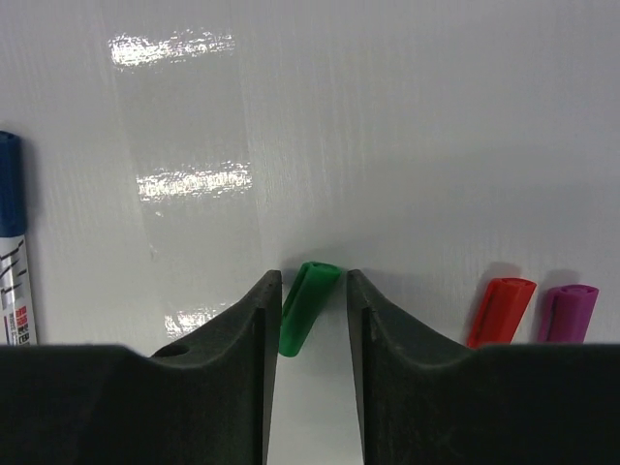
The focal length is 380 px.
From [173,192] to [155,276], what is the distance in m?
0.04

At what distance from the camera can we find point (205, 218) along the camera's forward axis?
152 mm

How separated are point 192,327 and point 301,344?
0.161 feet

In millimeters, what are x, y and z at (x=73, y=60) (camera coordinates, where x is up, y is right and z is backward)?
(67, -92, -142)

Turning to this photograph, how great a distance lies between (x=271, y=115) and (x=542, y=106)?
0.310 ft

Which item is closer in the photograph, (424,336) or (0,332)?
(424,336)

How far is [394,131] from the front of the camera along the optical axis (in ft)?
0.45

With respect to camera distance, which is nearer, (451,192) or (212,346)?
(212,346)

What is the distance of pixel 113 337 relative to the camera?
170mm

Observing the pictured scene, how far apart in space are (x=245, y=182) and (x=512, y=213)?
0.10 metres

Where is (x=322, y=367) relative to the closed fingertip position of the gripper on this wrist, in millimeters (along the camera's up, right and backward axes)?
(-40, 4, -12)

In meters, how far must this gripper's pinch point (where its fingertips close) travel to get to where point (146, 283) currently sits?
0.07

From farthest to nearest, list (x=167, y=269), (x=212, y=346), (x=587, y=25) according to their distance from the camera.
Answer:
(x=167, y=269), (x=587, y=25), (x=212, y=346)

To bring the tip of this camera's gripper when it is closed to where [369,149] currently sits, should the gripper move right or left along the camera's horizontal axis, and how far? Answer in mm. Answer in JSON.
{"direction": "right", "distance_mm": 20}

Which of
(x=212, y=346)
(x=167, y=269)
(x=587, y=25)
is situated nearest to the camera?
(x=212, y=346)

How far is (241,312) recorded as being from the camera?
100mm

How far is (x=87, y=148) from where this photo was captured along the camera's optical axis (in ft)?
0.49

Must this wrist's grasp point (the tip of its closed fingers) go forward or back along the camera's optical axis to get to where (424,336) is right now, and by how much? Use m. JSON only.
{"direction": "back", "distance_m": 0.067}

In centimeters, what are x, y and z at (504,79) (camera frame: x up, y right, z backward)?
(5.4, 6.4, -12.8)

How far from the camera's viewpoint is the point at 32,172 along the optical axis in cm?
15.5

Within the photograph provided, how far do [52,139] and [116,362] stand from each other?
0.15m

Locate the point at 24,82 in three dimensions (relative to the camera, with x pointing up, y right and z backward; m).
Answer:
(0.060, -0.114, -0.146)

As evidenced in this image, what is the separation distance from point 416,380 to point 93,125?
155mm

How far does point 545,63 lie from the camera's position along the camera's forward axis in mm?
125

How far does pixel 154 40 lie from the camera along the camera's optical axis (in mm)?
137

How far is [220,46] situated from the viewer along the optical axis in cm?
13.5
